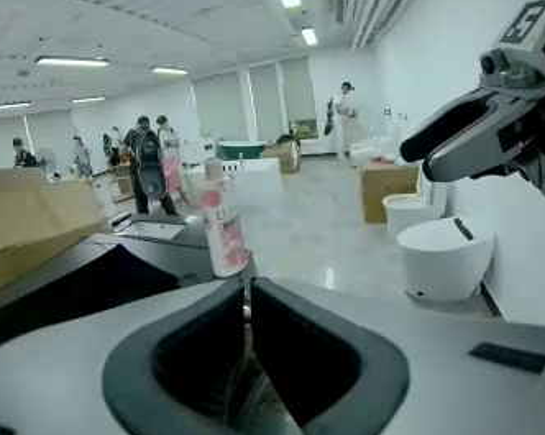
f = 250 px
1. Which lies at a shorter distance from the camera: the bottle at 225,230 or the spot at 256,97? Reply in plain English.
It looks like the bottle at 225,230 is nearer.
2. What's the distance to the spot at 394,210 from the camera position? Reply in plain English.
2.27 metres from the camera.
3. Which has the larger distance to the camera, the spot at 245,168 or the spot at 235,79? Reply in plain English.
Looks like the spot at 235,79.
